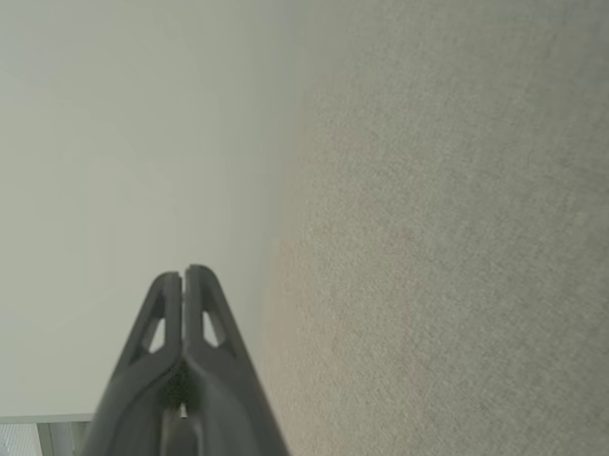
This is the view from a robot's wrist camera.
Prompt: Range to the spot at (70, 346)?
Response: 28.9 inches

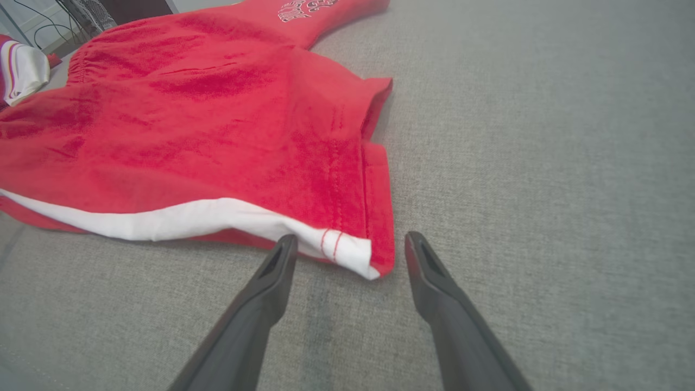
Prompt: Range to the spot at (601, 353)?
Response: 3.4 inches

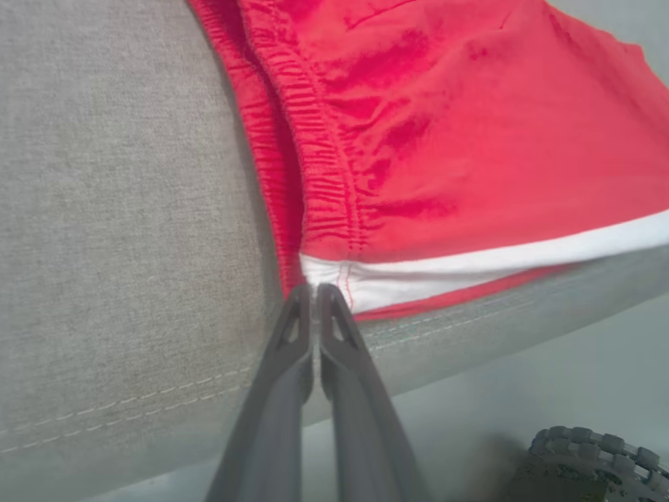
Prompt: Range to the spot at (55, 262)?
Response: 4.9 inches

